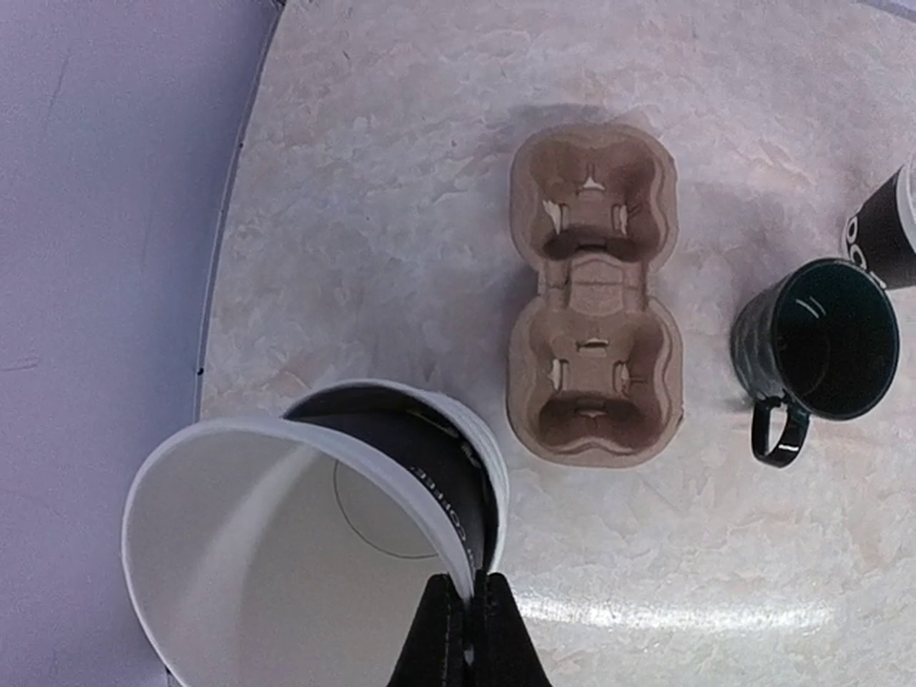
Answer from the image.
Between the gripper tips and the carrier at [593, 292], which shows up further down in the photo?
the gripper tips

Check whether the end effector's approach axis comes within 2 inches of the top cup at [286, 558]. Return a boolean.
false

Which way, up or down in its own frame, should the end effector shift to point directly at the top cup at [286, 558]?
down

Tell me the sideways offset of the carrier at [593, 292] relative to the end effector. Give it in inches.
right 3.1

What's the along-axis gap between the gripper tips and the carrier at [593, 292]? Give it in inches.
8.4

